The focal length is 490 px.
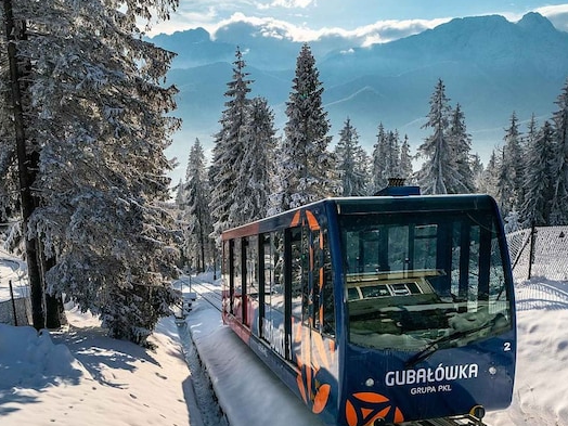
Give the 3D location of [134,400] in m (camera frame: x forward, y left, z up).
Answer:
(9.40, 2.75, -3.48)

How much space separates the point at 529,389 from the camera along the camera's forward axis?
8.53 metres

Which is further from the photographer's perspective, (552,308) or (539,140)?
(539,140)

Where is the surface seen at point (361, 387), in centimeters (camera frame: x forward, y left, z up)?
(632, -100, -224)

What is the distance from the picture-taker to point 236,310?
14782 mm

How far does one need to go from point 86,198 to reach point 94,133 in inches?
67.0

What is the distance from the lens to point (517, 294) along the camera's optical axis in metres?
12.8

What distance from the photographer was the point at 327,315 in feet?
22.2

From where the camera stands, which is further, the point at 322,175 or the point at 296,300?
the point at 322,175

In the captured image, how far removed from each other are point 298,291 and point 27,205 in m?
7.81

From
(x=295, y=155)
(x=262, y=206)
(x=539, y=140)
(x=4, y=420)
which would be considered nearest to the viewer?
(x=4, y=420)

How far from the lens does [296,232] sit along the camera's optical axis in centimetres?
826

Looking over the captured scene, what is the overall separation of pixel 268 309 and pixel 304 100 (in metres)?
18.4

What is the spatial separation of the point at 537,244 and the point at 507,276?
9.05 metres

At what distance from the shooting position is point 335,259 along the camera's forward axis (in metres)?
6.60

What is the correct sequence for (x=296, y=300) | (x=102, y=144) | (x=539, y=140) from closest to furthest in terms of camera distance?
(x=296, y=300)
(x=102, y=144)
(x=539, y=140)

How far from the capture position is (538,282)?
13157 millimetres

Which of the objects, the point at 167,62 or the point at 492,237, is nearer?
the point at 492,237

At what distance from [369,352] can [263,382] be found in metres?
5.53

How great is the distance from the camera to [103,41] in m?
12.6

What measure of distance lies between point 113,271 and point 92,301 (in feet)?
2.81

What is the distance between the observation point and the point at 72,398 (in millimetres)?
8241

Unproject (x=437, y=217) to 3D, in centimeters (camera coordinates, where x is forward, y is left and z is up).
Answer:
(705, -223, -6)
